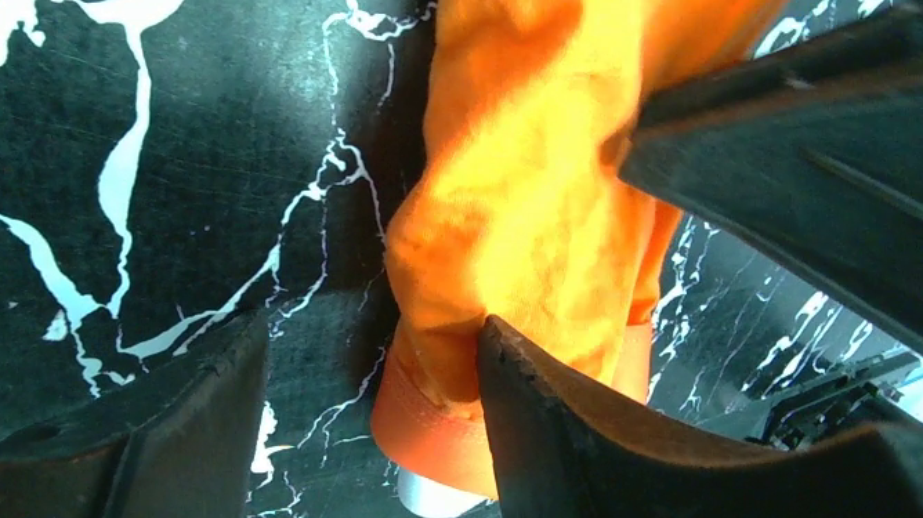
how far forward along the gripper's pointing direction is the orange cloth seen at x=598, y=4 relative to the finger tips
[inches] Estimated 0.9 in.
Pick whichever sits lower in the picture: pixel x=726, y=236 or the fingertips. The fingertips are lower in the picture.
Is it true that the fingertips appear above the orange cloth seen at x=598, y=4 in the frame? No.
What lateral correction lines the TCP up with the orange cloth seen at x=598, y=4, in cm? Approximately 4.3 cm right.
